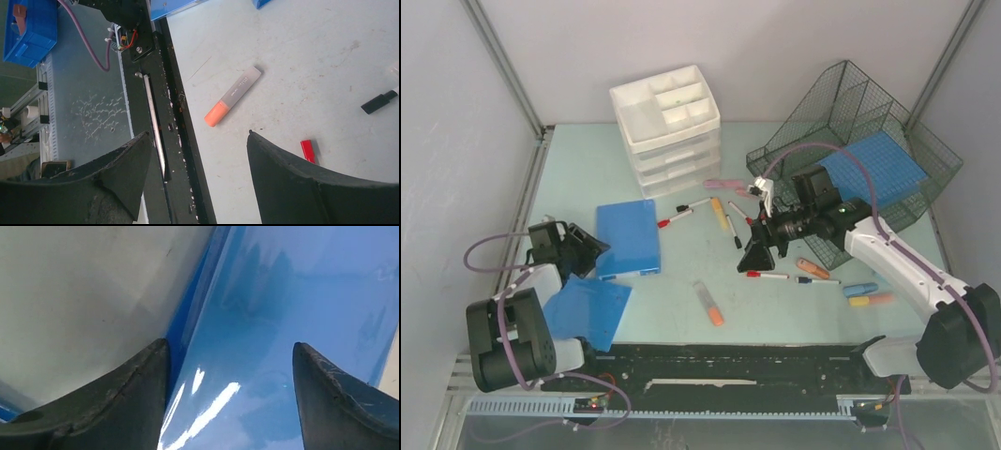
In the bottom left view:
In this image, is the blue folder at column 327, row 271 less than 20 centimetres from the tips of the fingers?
Yes
